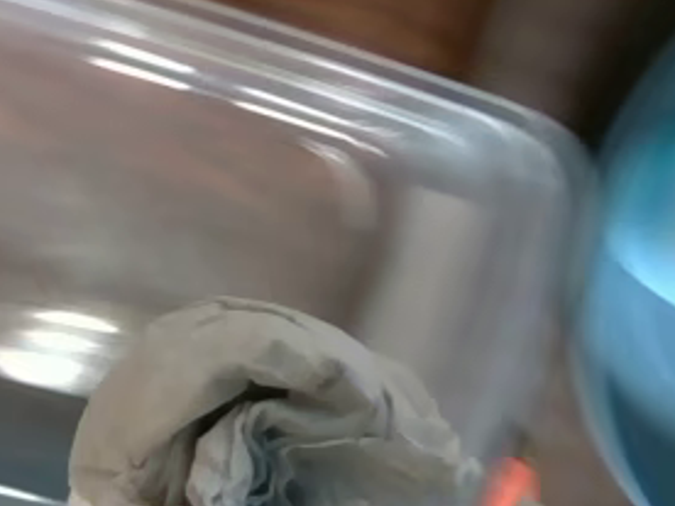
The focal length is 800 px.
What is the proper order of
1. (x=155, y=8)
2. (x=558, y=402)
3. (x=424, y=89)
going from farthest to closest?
(x=558, y=402) > (x=424, y=89) > (x=155, y=8)

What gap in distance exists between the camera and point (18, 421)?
0.257 meters

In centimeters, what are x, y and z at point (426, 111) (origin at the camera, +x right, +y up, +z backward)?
(2.8, 4.6, -27.1)

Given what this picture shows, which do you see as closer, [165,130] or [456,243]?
[165,130]

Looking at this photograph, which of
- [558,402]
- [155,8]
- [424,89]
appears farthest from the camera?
[558,402]

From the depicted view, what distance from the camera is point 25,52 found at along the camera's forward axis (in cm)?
24.2

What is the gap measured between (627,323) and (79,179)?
0.624ft

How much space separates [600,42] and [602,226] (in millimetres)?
60

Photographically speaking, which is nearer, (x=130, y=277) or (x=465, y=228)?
(x=130, y=277)

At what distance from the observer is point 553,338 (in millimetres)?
291

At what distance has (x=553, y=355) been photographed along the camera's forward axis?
0.292 m

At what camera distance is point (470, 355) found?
0.285 meters

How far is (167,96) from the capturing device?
0.253 meters

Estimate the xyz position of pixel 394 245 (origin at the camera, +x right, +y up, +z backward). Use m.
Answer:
(0.018, 0.002, -0.273)

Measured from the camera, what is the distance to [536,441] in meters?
0.295

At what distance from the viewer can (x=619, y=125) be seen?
11.21 inches

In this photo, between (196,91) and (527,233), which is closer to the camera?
(196,91)

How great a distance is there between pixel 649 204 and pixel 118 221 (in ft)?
0.534

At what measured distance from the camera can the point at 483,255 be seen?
281mm

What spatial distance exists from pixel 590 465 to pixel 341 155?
14.3 cm

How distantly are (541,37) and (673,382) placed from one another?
127 millimetres

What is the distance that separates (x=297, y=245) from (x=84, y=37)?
0.317 feet

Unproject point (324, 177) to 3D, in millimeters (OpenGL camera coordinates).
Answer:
(-6, 25, -267)
